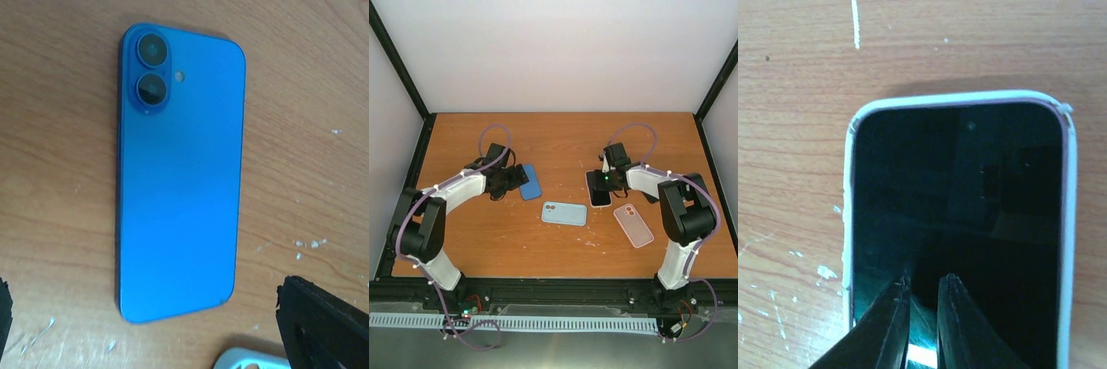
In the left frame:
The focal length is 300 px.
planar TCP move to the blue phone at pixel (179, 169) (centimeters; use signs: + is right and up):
[1.8, 1.5]
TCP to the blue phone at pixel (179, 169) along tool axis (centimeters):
7.0
